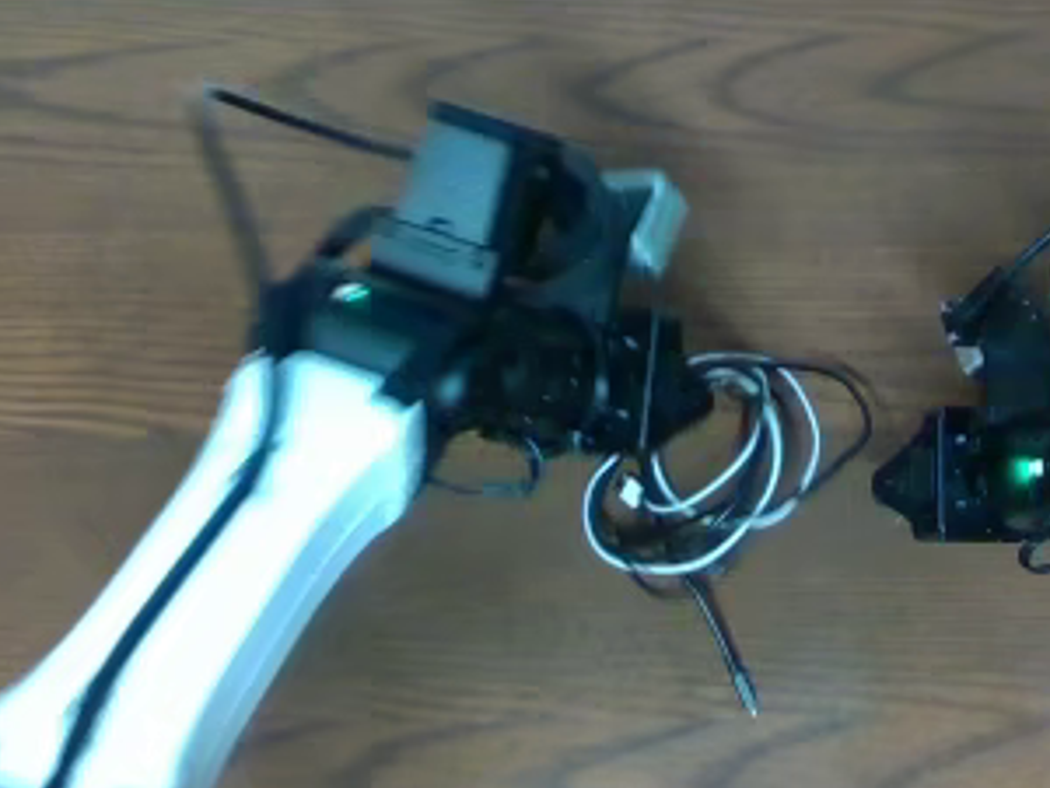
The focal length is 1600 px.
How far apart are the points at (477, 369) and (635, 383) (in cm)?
12.9
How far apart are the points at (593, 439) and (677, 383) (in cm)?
8.1
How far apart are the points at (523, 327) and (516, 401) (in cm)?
3.1
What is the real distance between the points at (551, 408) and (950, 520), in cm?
21.5
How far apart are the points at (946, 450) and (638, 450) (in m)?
0.171
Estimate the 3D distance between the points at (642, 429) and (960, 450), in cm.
17.9
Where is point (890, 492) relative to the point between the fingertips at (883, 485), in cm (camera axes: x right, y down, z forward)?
0.1, 0.4, -1.7
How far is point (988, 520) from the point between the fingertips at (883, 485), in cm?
10.3
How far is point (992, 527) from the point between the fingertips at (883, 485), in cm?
10.3
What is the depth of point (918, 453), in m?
0.842
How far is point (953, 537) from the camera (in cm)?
78.6
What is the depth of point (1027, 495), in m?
0.762
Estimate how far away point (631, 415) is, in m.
0.702
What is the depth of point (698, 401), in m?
0.787
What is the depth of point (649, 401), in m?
0.696
